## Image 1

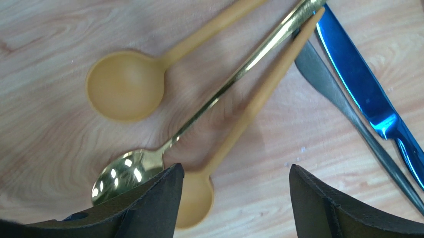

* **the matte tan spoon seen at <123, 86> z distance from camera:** 0.149 meters
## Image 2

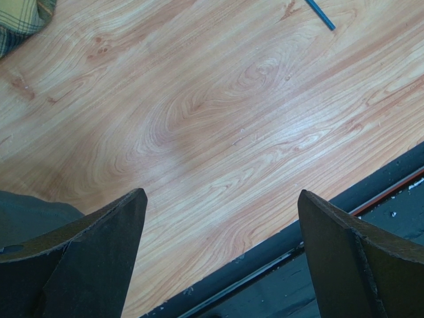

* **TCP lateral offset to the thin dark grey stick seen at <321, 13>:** right 0.099 meters
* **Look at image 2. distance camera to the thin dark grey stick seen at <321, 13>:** 0.293 meters
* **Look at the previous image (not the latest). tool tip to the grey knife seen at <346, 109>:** 0.093 meters
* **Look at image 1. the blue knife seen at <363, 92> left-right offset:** right 0.087 meters
